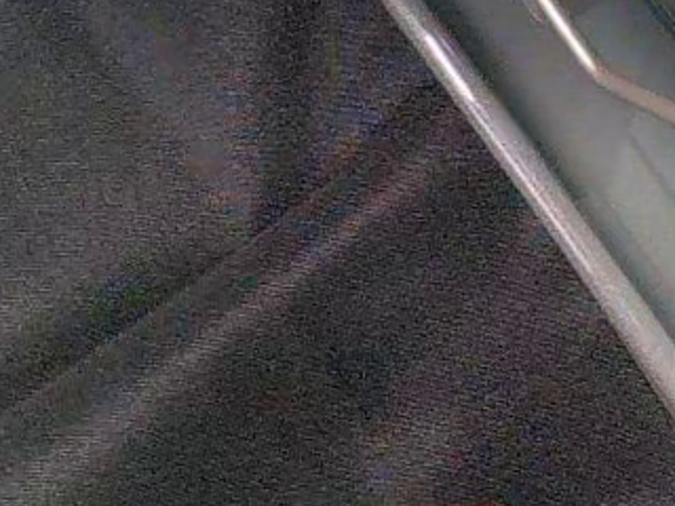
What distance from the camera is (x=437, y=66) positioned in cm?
20.4

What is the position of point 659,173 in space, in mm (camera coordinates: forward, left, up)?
(195, -78, 19)

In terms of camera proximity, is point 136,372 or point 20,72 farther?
point 20,72

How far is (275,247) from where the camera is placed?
21.8 centimetres

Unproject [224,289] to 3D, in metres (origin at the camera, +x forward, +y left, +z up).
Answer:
(0.217, 0.028, -0.010)

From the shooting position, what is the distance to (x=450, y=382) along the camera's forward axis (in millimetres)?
200

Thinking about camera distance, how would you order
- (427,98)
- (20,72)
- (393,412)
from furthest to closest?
(20,72)
(427,98)
(393,412)

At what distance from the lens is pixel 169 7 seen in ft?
0.80

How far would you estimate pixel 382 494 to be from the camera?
0.20 meters

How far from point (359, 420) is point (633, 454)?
0.07m

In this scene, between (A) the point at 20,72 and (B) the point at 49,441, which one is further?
(A) the point at 20,72

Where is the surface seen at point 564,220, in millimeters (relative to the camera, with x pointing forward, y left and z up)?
(188, -52, 8)

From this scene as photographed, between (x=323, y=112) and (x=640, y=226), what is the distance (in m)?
0.09

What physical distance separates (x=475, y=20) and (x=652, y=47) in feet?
0.15

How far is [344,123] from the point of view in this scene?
0.23 m

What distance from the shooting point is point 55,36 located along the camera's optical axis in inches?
9.64

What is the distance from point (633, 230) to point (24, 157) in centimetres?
16.2

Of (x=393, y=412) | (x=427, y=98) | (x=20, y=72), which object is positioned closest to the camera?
(x=393, y=412)

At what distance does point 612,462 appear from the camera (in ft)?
0.62

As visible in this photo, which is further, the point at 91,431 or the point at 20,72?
the point at 20,72

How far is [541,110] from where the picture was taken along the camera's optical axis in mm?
204

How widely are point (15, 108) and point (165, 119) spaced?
0.139 ft

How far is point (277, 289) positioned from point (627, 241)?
0.09 metres
